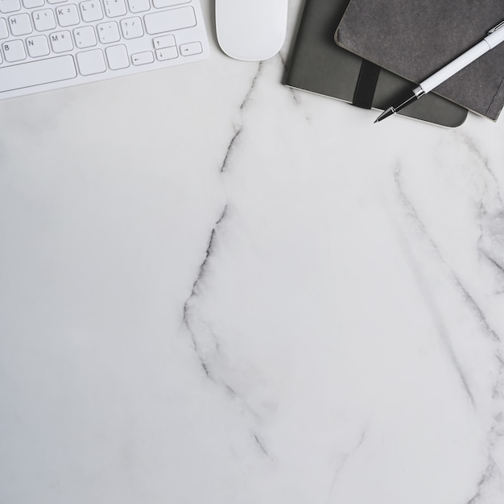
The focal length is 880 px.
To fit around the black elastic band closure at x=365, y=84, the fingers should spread 15 mm.
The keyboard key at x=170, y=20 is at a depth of 693 mm.
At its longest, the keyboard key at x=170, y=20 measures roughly 40 mm.
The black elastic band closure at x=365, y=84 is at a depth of 705 mm.
